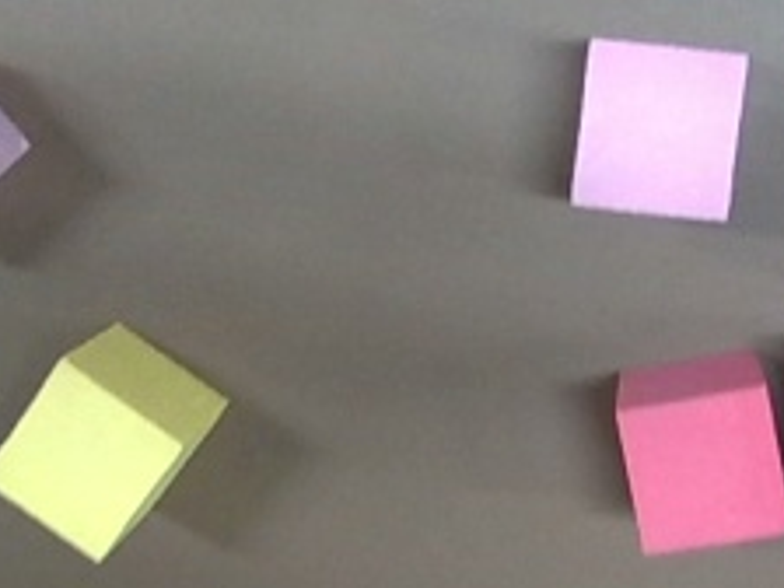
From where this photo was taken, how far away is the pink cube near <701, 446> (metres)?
0.52
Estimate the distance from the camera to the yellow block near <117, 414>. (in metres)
0.53
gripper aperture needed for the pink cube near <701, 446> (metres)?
0.06
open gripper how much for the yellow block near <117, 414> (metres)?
0.06
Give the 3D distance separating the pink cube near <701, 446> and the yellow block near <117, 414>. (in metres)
0.23
